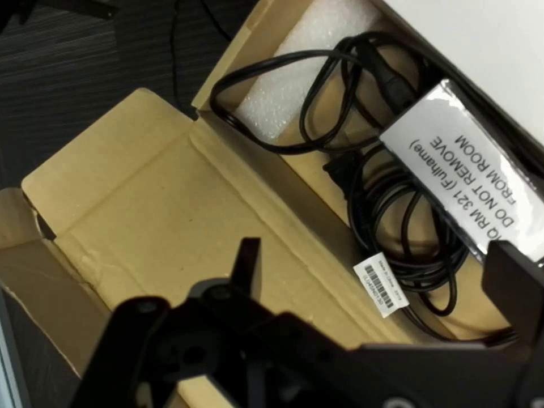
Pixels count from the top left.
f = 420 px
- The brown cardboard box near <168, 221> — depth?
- 273 millimeters
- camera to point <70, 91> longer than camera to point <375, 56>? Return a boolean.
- True
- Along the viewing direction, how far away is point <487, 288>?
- 153 millimeters
